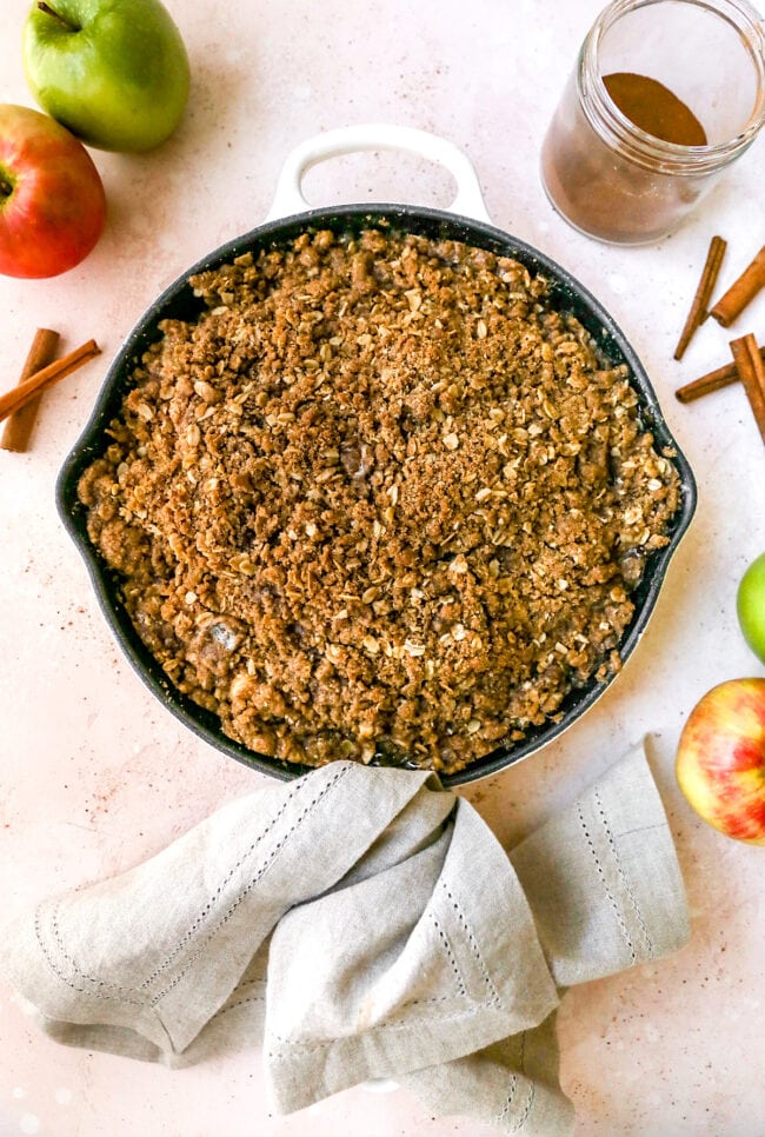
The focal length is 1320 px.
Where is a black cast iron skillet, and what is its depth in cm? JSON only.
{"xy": [363, 220], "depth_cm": 59.8}
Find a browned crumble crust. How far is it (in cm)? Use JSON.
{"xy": [380, 503], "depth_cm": 57.4}
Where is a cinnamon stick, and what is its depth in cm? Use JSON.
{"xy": [702, 293], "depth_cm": 64.4}
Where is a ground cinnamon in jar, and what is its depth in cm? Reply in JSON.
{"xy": [620, 163], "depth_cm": 59.7}
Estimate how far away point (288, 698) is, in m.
0.585
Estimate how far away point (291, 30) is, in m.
0.660
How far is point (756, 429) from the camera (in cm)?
64.9
